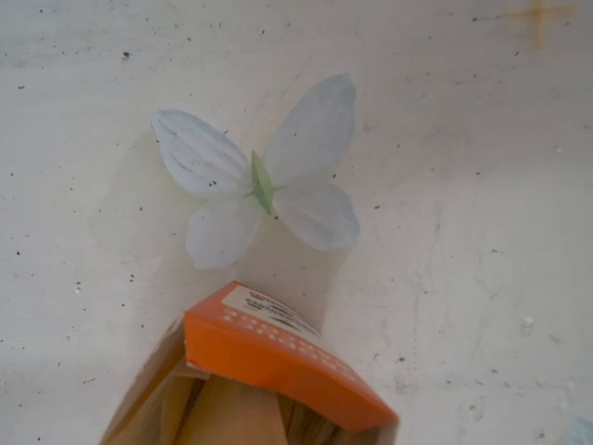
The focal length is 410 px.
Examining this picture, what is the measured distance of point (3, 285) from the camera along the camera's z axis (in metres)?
0.210

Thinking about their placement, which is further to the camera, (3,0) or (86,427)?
(3,0)

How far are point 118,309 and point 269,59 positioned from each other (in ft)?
0.482

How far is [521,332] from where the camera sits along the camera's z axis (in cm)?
20.4

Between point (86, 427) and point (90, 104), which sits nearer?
point (86, 427)

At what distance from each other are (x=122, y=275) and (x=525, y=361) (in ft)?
0.666

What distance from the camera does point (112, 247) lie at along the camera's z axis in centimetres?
21.2

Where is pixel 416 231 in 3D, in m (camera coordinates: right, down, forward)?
(0.057, 0.006, 0.212)

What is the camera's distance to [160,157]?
22.0 cm

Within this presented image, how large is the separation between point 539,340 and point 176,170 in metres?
0.193

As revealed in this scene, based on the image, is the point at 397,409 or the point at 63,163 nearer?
the point at 397,409

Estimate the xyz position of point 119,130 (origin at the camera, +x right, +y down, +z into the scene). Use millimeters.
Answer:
(-98, -46, 223)

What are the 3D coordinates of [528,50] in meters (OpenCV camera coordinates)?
(0.106, -0.073, 0.225)

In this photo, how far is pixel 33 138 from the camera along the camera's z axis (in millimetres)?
223

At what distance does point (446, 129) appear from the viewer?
0.220m

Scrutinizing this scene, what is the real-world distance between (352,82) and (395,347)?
125 millimetres

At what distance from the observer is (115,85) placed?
227 mm

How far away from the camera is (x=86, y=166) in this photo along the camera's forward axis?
0.721 ft

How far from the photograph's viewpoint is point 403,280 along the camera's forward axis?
0.208 metres

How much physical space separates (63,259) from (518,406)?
0.787 ft

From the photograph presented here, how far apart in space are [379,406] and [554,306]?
5.99 inches
